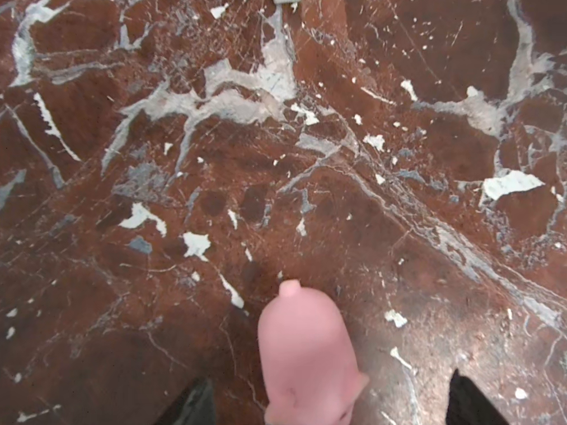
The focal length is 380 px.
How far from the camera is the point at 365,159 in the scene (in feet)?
0.509

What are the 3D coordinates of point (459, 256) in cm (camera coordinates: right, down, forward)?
(7.3, 1.7, 14.9)

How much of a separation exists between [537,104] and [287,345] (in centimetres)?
14.7

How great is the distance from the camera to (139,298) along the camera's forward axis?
0.150 metres

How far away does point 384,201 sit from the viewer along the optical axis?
0.500ft

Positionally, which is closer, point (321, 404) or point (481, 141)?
point (321, 404)

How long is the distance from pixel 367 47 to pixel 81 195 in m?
0.131

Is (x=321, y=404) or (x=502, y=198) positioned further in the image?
(x=502, y=198)

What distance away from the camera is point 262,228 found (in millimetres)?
152

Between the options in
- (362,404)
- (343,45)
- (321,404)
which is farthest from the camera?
(343,45)

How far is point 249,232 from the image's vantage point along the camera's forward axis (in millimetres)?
152

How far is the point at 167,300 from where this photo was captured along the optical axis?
0.489ft

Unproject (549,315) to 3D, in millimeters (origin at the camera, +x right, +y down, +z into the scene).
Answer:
(109, 39, 144)

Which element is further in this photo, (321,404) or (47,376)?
(47,376)

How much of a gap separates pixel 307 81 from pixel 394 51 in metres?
0.043

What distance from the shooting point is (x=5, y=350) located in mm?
148

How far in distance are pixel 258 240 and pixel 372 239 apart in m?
0.045

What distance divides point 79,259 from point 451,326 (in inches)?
5.66

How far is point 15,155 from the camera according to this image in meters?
0.158

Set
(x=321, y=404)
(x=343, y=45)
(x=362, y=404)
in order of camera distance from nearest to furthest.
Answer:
(x=321, y=404), (x=362, y=404), (x=343, y=45)

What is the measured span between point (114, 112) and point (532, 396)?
0.644ft

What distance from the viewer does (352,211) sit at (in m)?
0.152

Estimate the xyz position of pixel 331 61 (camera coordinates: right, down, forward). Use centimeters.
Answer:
(2.2, -6.3, 16.1)
